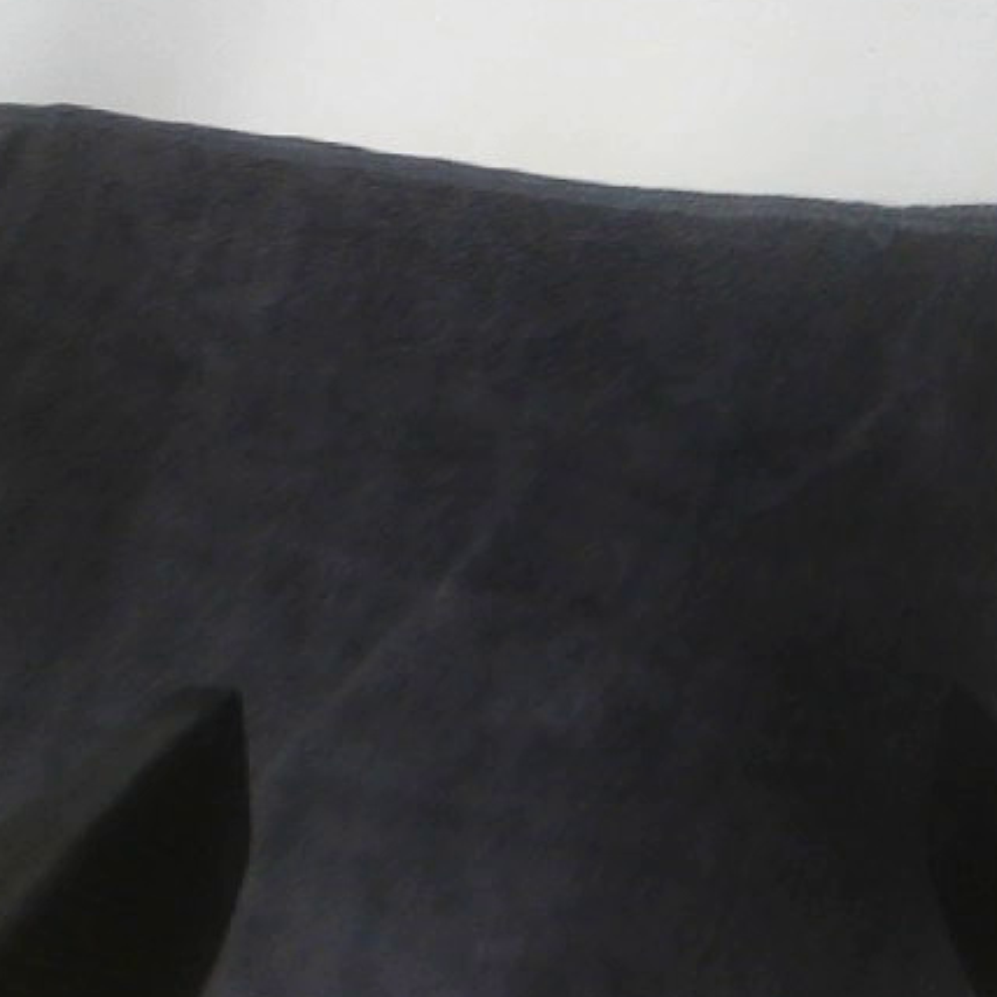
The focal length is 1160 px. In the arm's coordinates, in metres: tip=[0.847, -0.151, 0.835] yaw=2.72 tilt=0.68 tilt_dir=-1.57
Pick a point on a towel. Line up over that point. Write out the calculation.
Towel: pixel (492, 529)
Where the gripper would land: (748, 765)
Error right in the image ~ -0.052 m
Error up in the image ~ 0.047 m
Image right, in the arm's axes = (cos(yaw), sin(yaw)) = (cos(2.72), sin(2.72)) = (-0.912, 0.409)
Image up, in the arm's axes = (-sin(yaw), cos(yaw)) = (-0.409, -0.912)
Move = error right * image right + error up * image up = -0.052 * (-0.912, 0.409) + 0.047 * (-0.409, -0.912) = (0.028, -0.064) m
New position = tip + move = (0.847, -0.151) + (0.028, -0.064) = (0.875, -0.215) m
Distance to move = sqrt(0.028**2 + (-0.064)**2) = 0.070 m
Lined up before moving (within 0.02 m)? 0.070 >= 0.02, so no
